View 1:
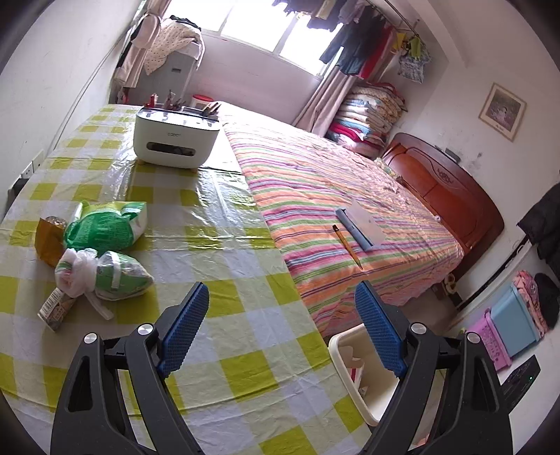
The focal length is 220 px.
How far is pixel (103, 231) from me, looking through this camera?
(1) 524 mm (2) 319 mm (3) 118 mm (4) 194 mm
4
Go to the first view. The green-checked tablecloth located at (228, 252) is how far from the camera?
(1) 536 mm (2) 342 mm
2
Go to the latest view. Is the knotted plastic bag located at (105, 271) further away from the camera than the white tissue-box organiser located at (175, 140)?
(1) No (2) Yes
1
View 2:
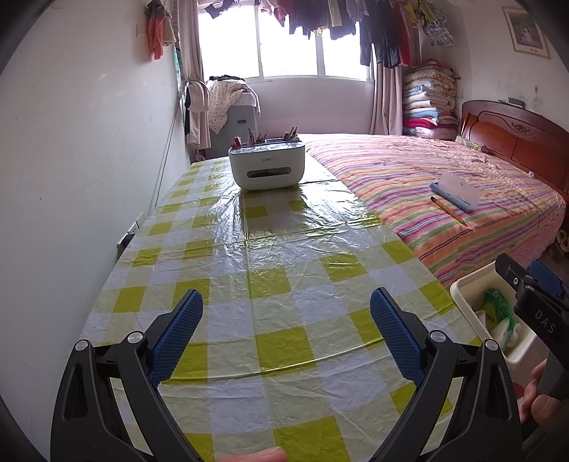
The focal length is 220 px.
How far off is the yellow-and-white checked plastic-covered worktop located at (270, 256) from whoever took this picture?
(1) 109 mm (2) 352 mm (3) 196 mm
2
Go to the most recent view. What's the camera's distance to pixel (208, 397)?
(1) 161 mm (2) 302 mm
1
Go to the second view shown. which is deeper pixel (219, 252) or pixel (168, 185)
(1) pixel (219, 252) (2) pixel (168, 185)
2
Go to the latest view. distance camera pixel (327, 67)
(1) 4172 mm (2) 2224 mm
2
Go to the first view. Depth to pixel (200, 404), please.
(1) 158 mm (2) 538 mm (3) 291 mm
1
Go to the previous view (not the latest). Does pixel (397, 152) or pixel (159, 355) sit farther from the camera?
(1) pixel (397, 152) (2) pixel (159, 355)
1
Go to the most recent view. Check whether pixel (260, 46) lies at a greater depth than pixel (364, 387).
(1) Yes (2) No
1
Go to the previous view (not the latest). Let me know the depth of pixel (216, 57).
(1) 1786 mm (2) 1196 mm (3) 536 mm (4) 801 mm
1
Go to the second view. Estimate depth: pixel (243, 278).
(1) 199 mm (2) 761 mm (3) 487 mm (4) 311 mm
4
